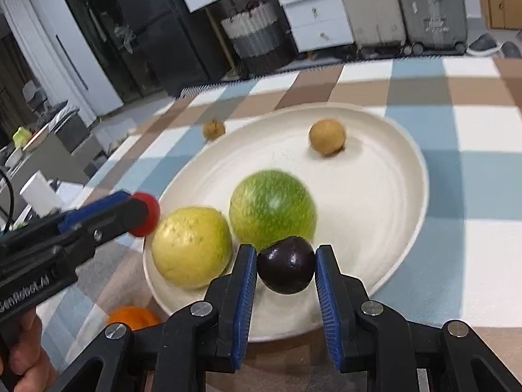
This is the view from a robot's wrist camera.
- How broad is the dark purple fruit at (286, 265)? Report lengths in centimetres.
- 2.5 cm
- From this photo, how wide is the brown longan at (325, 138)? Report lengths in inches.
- 1.1 in
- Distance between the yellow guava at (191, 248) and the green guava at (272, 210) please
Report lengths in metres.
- 0.049 m
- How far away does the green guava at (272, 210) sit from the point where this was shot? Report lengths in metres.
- 0.141 m
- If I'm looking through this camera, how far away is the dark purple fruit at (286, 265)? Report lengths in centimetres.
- 11.3 cm
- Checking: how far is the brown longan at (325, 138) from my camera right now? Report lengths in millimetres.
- 208 mm
